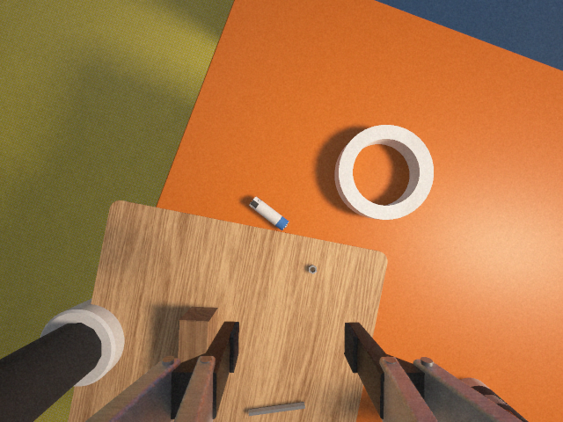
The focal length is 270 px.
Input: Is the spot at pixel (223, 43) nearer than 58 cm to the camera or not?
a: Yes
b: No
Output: a
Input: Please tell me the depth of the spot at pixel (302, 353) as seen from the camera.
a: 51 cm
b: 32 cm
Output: b
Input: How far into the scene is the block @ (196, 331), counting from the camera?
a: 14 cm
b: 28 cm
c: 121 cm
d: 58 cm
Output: b
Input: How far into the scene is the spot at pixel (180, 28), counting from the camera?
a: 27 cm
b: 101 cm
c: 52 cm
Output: b
